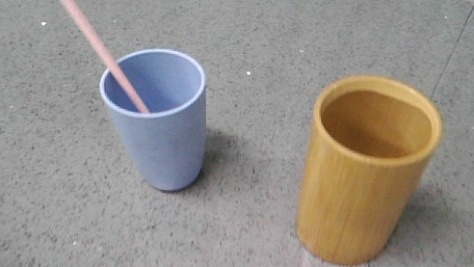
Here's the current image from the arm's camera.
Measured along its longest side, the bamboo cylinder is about 0.15 m.
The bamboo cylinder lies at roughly 0.35 m from the camera.
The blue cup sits 0.36 m from the camera.
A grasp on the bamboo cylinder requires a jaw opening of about 0.08 m.
